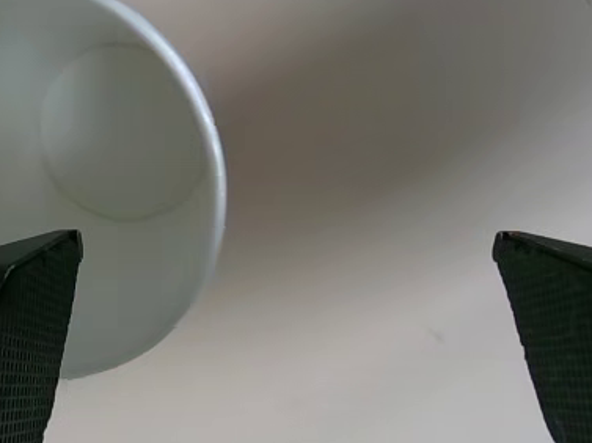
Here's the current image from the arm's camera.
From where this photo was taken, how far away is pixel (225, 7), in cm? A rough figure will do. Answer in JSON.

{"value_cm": 18}

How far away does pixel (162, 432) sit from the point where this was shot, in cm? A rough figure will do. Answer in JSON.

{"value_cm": 22}

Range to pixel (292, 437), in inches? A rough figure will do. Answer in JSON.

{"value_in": 9}

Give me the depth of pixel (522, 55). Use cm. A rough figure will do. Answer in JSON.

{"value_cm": 20}

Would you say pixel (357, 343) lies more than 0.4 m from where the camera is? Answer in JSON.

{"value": false}

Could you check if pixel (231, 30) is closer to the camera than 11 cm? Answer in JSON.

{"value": false}

